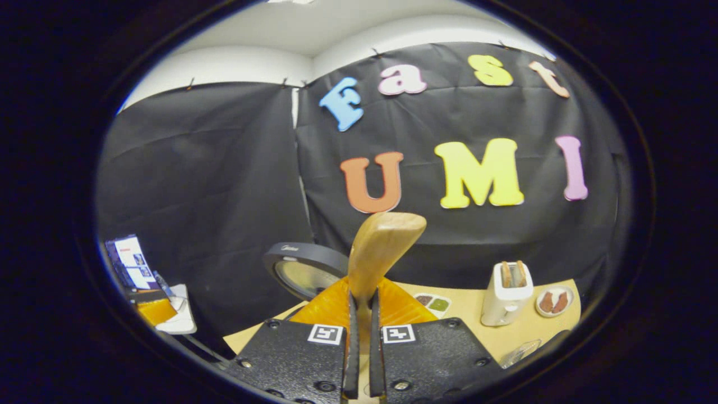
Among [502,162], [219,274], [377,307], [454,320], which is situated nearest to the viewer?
[454,320]

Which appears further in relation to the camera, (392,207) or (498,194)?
(392,207)

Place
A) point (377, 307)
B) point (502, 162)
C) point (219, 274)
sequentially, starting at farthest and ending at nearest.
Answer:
point (219, 274) → point (502, 162) → point (377, 307)

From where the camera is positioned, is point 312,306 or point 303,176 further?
point 303,176

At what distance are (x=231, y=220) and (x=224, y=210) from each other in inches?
3.36

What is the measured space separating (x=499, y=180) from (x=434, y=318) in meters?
0.73

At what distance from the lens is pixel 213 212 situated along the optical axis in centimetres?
78.6

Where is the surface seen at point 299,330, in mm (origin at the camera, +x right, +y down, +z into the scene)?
(-29, 66, 61)

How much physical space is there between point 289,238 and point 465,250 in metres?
0.87

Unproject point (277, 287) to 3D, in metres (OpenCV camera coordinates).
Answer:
(-0.525, 0.586, 0.941)

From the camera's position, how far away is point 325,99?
0.83 metres

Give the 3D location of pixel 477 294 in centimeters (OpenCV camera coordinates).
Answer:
(45.0, 38.8, 50.4)

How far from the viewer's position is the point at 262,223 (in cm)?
88.4

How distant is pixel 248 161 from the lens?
0.84m

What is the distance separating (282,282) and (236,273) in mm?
772

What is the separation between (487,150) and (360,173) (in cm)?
58.7

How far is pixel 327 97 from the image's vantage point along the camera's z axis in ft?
2.69

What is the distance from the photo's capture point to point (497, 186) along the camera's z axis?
1.835ft

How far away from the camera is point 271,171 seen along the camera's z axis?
856mm

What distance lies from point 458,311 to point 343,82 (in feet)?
4.28

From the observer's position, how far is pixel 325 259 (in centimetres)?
26.7

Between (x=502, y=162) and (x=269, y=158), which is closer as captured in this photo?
(x=502, y=162)

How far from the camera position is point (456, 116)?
60.0 cm
